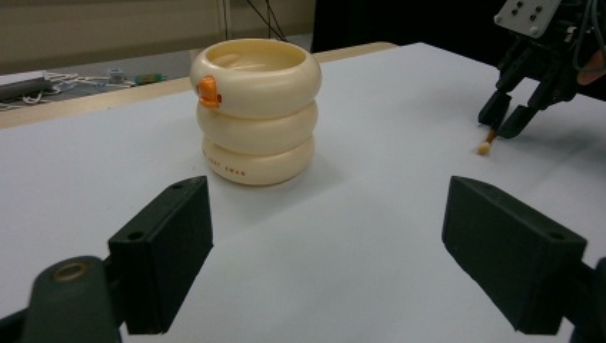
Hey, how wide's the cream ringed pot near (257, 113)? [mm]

94 millimetres

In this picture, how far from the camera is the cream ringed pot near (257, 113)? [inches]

9 inches

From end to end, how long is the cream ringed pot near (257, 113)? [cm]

13 centimetres

